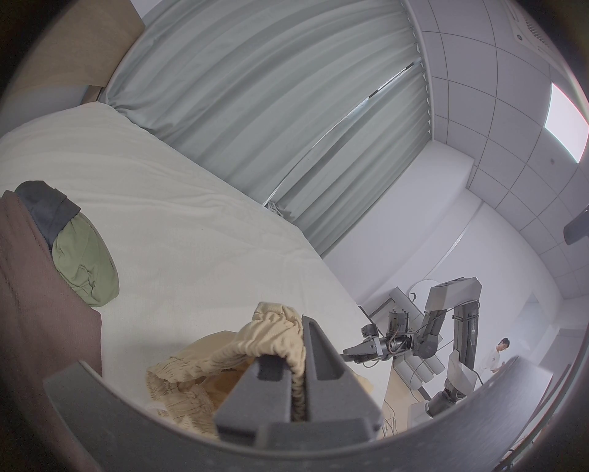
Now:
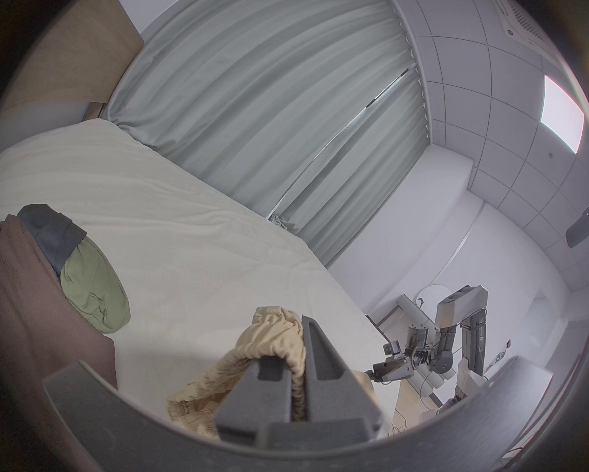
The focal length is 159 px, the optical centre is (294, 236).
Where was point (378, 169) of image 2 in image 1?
[377, 161]
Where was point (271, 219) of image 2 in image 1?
[267, 206]
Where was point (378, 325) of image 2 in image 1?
[371, 317]
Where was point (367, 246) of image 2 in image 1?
[362, 238]
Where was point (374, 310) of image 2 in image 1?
[367, 302]
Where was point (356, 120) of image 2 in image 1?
[358, 110]
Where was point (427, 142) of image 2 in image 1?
[428, 137]
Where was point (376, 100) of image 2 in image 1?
[379, 91]
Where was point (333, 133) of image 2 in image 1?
[333, 122]
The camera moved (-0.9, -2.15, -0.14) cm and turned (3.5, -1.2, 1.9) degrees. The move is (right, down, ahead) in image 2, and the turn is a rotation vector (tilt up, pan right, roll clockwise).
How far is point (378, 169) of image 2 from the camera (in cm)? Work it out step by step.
Same point in image 1: (377, 161)
Lens distortion: too large to triangulate
Depth ≈ 166.2 cm
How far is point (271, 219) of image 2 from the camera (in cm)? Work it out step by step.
Same point in image 1: (267, 206)
Lens distortion: small
With the camera's turn undone = (267, 206) rotated by (-3.5, 1.2, -1.9) degrees = (270, 217)
Parallax in y = 217 − 219 = -2 px, too small to triangulate
Depth ≈ 143.4 cm
